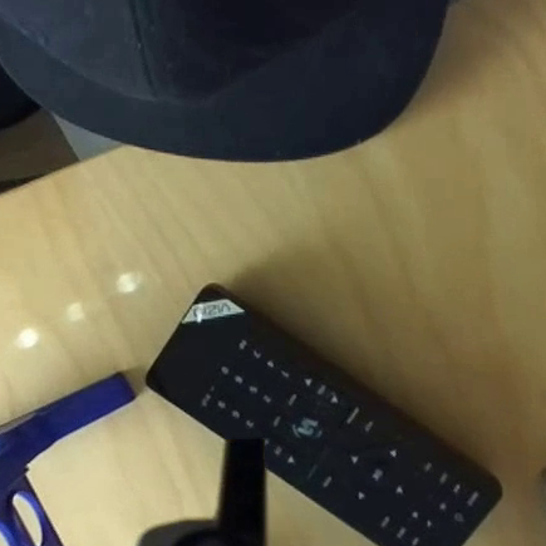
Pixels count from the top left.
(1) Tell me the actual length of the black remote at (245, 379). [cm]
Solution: 15.6
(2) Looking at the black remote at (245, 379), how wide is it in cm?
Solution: 5.3
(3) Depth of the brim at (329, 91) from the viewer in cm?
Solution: 35.5
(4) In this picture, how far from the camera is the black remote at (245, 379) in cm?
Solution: 39.7
